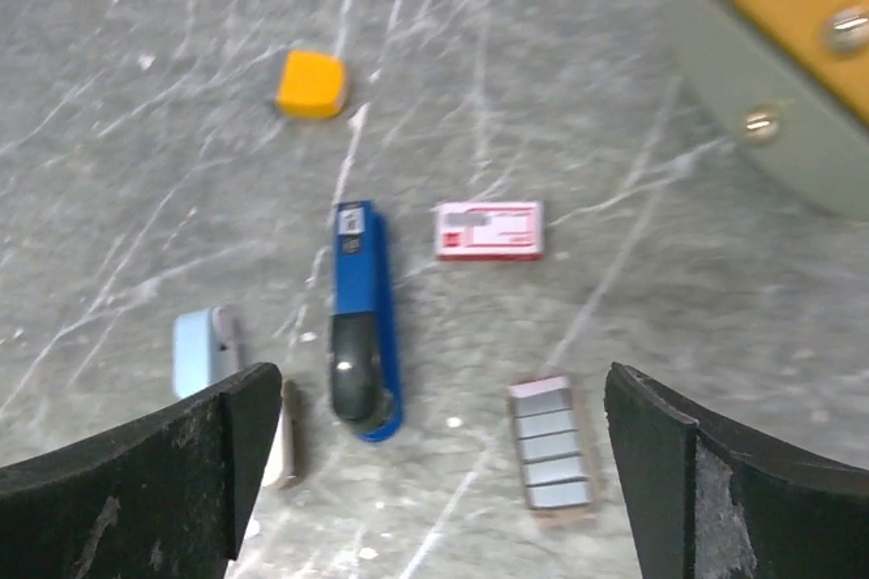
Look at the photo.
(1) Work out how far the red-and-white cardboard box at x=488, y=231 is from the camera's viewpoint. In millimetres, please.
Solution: Roughly 371 mm.
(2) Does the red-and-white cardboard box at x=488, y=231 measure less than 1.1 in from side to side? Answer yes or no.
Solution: No.
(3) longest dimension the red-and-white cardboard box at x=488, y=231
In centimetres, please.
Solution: Roughly 7.0 cm.
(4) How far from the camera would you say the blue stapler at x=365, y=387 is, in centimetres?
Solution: Roughly 30.7 cm.
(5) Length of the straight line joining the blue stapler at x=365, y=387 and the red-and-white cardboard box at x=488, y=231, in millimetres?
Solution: Roughly 133 mm.
